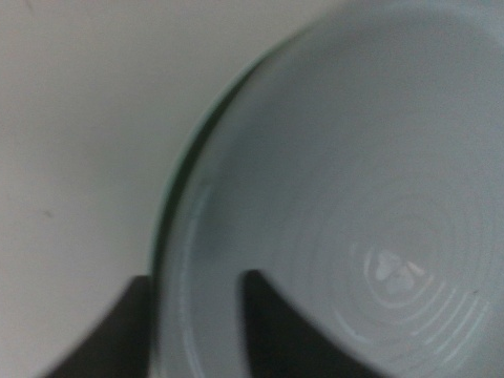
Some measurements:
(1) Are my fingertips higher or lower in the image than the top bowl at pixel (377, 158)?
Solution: lower
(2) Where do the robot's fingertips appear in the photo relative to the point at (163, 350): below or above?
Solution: above
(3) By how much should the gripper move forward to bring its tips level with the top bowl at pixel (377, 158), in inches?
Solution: 3
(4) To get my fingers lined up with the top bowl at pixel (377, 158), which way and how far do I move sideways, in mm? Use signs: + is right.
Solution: 66
